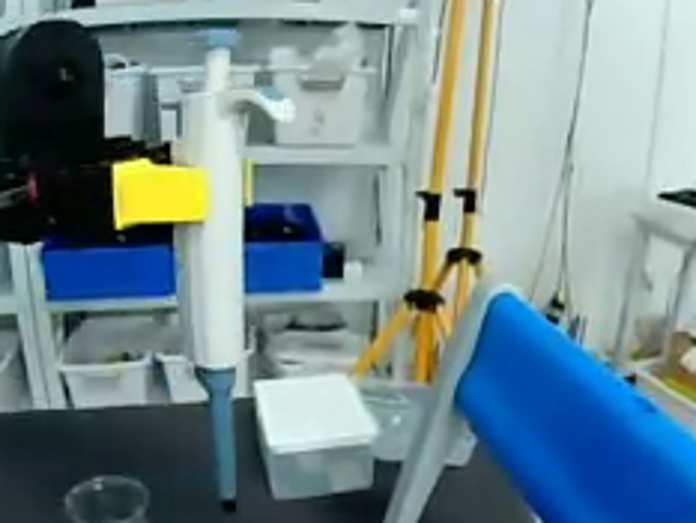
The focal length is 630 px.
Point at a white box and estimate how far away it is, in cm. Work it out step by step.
Location: (318, 431)
Edge pixels: (262, 441), (375, 430)
Span in the image = √((375 − 262)² + (441 − 430)²) = 114 px
Actual span ≈ 10.6 cm
Depth = focal length × actual span ÷ span in the image = 630 × 10.6 ÷ 114 = 58.6 cm
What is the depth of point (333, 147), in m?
1.701
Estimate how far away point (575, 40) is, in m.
2.340
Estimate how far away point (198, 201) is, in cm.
23.3
